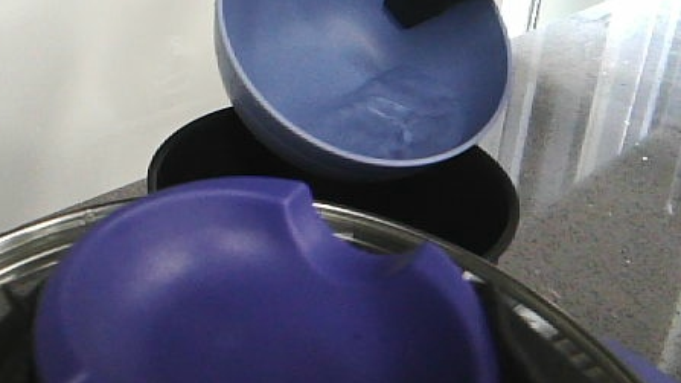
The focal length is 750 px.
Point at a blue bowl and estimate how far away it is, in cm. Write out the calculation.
Position in the image: (357, 98)
Opposite edges: (217, 42), (508, 42)
Size in the image = 508 - 217 = 291 px
Physical size ≈ 14.6 cm
Distance from the camera = focal length · physical size / size in the image = 750 · 14.6 / 291 = 37.6 cm
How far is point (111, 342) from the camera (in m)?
0.09
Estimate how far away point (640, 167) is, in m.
0.66
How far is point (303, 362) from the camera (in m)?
0.10
